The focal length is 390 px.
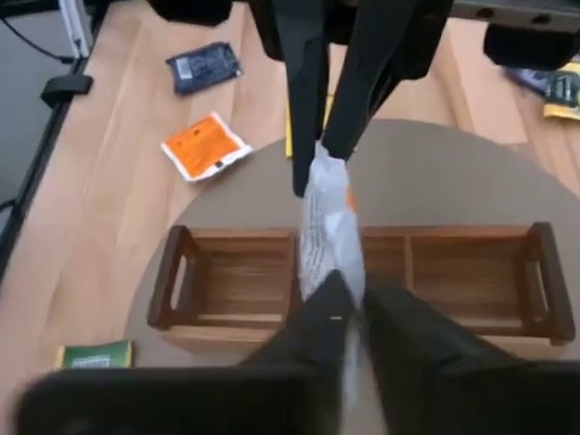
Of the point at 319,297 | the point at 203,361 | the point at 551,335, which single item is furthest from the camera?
the point at 203,361

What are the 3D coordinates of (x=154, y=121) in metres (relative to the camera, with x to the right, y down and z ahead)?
(-0.142, -0.101, 0.425)

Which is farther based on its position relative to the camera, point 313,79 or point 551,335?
point 551,335

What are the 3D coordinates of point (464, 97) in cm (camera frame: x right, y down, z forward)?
(16.5, -11.3, 35.6)

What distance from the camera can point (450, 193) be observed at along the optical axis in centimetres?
31.1

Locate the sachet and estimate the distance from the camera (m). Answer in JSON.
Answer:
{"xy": [328, 224], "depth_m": 0.112}

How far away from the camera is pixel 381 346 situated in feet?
0.280

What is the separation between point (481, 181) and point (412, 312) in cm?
27.4

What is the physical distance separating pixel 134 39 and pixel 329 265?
50.4 cm

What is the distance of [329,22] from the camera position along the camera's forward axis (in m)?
0.141

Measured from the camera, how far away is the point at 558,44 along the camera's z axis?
14.9 cm

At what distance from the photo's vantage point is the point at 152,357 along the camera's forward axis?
300mm

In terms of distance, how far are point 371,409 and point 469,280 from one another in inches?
4.33

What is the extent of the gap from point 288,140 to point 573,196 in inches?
9.60

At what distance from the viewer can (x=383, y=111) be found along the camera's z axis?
36.8 centimetres

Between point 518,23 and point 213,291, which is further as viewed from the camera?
point 213,291

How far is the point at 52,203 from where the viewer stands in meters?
0.398

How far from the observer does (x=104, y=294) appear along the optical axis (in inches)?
13.22
